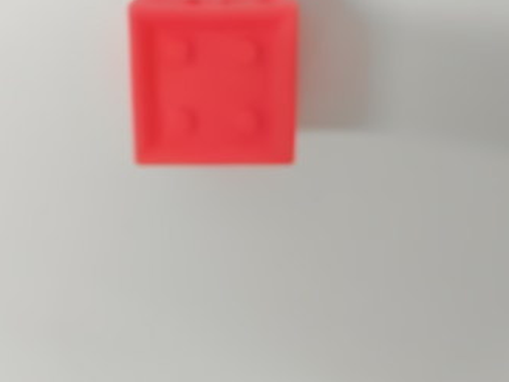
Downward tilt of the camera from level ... 69°
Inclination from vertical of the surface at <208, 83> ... 85°
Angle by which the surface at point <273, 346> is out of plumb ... 90°
